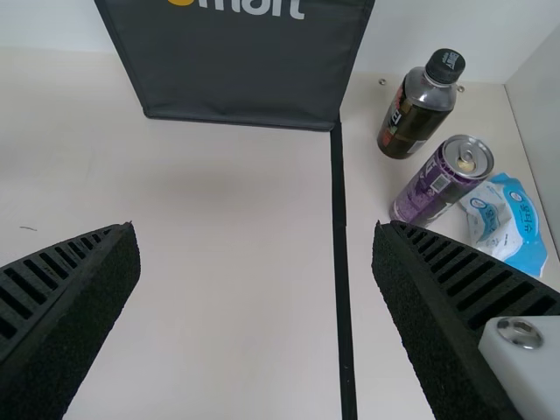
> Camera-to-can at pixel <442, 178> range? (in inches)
Approximately 14.2 inches.
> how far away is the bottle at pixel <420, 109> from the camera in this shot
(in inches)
Approximately 16.9 inches.
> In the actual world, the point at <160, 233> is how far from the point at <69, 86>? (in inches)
Approximately 12.1 inches.
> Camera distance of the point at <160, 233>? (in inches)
Approximately 17.8 inches.
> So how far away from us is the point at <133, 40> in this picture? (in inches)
Approximately 16.4 inches.
